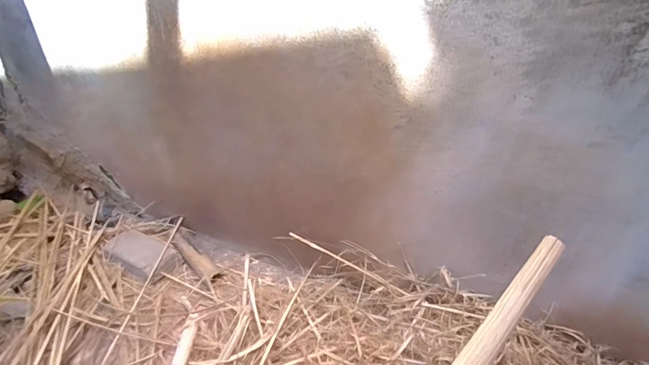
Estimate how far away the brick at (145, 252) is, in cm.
114.0
